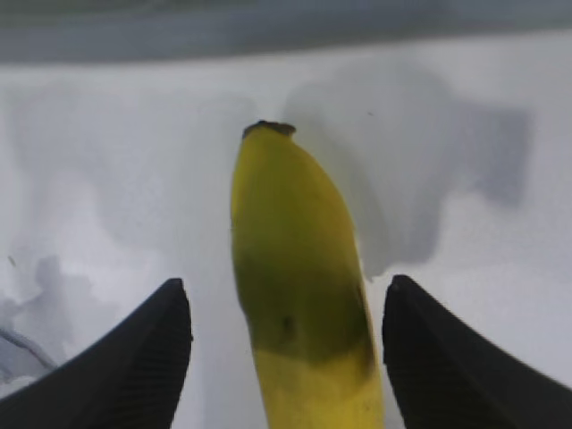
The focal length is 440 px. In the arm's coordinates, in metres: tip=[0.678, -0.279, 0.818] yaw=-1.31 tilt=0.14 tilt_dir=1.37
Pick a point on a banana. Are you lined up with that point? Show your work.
Banana: pixel (299, 304)
Going straight down, the gripper lands at: (283, 289)
Offset right in the picture ≈ 0.005 m
Offset up in the picture ≈ 0.005 m, ignoring height (the point only appears below the landing spot because of the viewpoint)
Picture right, in the arm's axes = (cos(yaw), sin(yaw)) = (cos(-1.31), sin(-1.31)) = (0.258, -0.966)
Picture up, in the arm's axes = (-sin(yaw), cos(yaw)) = (0.966, 0.258)
Move = offset right · picture right + offset up · picture up = 0.005 · (0.258, -0.966) + 0.005 · (0.966, 0.258) = (0.006, -0.004) m
New position = tip + move = (0.678, -0.279) + (0.006, -0.004) = (0.684, -0.283) m
Distance to move = √(0.006² + (-0.004)²) = 0.007 m
Lined up (within 0.02 m)? 0.007 < 0.02, so yes
